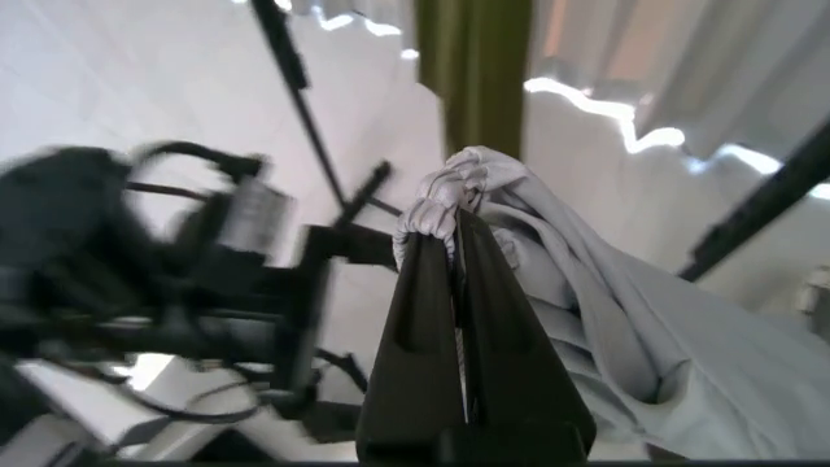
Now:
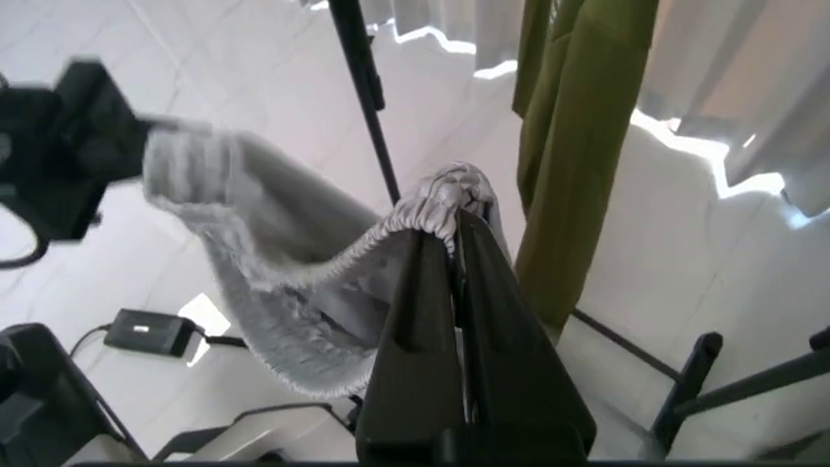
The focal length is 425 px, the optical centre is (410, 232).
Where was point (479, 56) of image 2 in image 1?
[404, 37]
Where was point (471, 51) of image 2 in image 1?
[397, 33]
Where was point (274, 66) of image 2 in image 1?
[197, 59]
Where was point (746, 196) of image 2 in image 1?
[651, 150]
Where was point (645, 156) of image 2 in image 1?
[564, 120]
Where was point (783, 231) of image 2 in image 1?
[684, 177]
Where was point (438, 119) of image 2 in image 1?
[370, 101]
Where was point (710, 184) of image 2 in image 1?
[620, 142]
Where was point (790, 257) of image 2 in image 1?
[690, 200]
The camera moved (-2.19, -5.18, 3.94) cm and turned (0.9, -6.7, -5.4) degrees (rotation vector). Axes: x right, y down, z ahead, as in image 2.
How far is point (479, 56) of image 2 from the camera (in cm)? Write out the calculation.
Same point in image 1: (404, 37)
Lens distortion: small
Without the rotation = (404, 37) rotated by (-0.9, 6.7, 5.4) degrees = (472, 46)
Disparity in y = 46 − 56 = -10 px
Pixels from centre = 46 − 232 = -186 px
Depth = (focal length × move down − pixels from centre × move ahead) / disparity = (425 × (-5.18) − (-186) × 3.94) / (-10) = (-2201.5 − (-732.84)) / (-10) = -1468.66 / (-10) = 146.9 cm
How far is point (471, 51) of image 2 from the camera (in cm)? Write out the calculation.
Same point in image 1: (397, 33)
Lens distortion: small
Without the rotation = (397, 33) rotated by (-0.9, 6.7, 5.4) degrees = (465, 42)
Disparity in y = 42 − 51 = -9 px, too small to triangulate
Depth ≈ 154.3 cm
